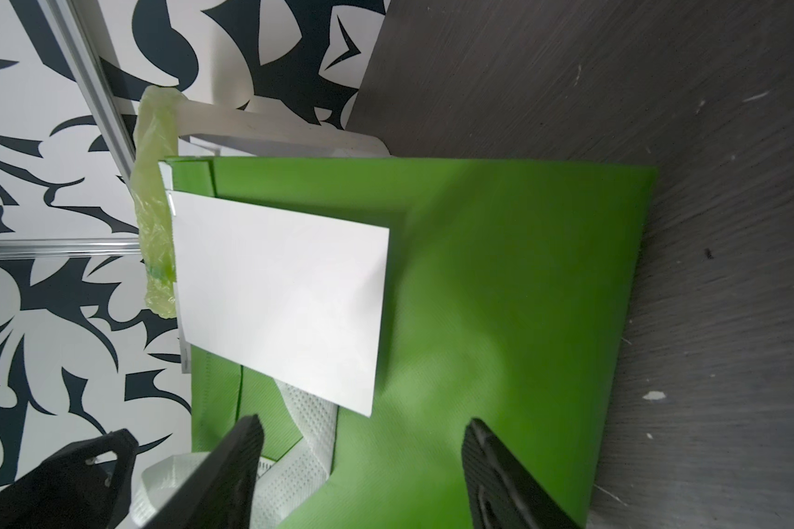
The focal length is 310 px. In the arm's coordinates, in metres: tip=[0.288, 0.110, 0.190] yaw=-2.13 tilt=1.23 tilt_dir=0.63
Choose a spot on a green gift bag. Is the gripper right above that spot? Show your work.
Green gift bag: pixel (496, 286)
Spot straight below the gripper: (697, 352)
Error right in the picture ≈ -0.026 m
Error up in the picture ≈ 0.032 m
Picture right, in the arm's axes = (cos(yaw), sin(yaw)) = (cos(-2.13), sin(-2.13)) = (-0.531, -0.848)
Picture up, in the arm's axes = (-sin(yaw), cos(yaw)) = (0.848, -0.531)
Move = error right * picture right + error up * picture up = -0.026 * (-0.531, -0.848) + 0.032 * (0.848, -0.531) = (0.041, 0.005) m
Target = tip + move = (0.288, 0.110) + (0.041, 0.005) = (0.329, 0.115) m
Distance to move = sqrt(0.041^2 + 0.005^2) = 0.041 m
Lined up (within 0.02 m)? 0.041 >= 0.02, so no
